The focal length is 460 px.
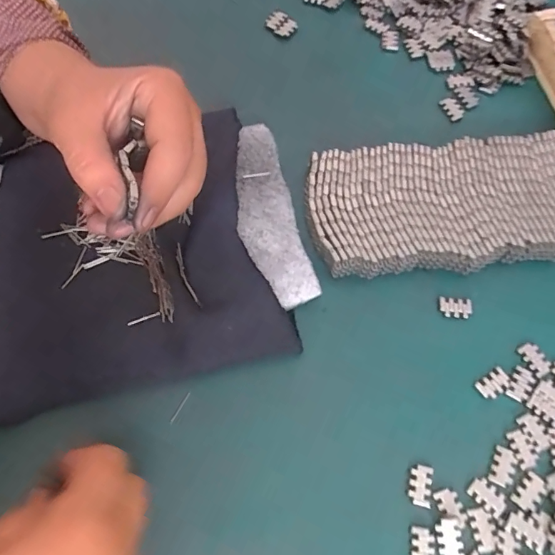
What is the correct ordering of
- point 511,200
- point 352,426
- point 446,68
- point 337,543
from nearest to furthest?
point 337,543
point 352,426
point 511,200
point 446,68

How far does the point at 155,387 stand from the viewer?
26.8 cm

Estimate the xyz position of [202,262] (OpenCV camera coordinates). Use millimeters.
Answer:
(-47, -9, 286)

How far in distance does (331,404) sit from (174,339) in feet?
0.33

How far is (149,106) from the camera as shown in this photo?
22.7 centimetres

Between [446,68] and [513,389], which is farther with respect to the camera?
[446,68]

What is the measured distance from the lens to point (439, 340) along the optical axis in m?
0.29

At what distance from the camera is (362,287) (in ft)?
0.99

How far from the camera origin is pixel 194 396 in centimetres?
26.7

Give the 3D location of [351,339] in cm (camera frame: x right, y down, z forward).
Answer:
(4.6, 3.9, 28.7)

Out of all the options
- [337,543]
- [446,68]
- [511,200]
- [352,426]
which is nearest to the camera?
[337,543]

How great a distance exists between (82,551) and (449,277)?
9.80 inches

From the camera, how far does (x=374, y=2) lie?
0.40m

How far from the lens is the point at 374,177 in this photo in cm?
31.0

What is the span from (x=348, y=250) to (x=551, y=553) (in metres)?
0.19

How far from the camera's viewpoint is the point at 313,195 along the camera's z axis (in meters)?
0.30

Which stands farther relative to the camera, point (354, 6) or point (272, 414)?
point (354, 6)

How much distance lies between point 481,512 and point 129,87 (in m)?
0.29

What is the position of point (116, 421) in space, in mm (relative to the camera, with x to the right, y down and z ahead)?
(-91, 82, 261)

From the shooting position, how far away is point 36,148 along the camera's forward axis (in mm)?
316

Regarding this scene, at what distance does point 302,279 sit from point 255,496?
0.13m

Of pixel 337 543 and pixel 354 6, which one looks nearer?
pixel 337 543

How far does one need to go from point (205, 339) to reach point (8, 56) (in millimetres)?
208
